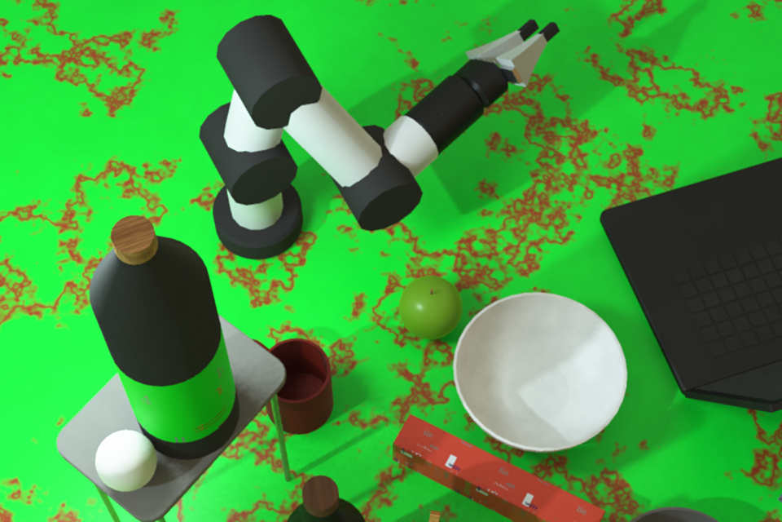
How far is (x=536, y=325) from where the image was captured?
153.2 centimetres

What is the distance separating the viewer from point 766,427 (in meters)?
1.497

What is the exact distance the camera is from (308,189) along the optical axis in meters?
1.641

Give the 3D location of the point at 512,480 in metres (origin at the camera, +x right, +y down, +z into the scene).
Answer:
(0.123, 0.222, 1.418)

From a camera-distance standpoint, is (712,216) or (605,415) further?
(712,216)

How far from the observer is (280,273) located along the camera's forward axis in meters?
1.587

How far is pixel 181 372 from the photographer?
1.057m

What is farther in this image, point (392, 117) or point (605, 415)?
point (392, 117)

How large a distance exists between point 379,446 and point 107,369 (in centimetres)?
31.0

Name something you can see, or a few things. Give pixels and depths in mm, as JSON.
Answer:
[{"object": "ball", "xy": [126, 461], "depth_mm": 1154}, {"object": "bottle", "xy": [165, 340], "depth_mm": 1006}]

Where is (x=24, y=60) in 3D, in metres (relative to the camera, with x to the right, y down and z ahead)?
(-0.452, -0.247, 1.731)

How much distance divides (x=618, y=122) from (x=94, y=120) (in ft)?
2.069

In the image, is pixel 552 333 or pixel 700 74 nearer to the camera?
pixel 552 333

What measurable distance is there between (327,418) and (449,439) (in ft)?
0.461

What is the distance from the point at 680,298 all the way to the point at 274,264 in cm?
45.7

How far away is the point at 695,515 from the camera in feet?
4.613

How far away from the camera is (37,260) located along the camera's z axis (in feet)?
5.231

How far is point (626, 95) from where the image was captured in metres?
1.707
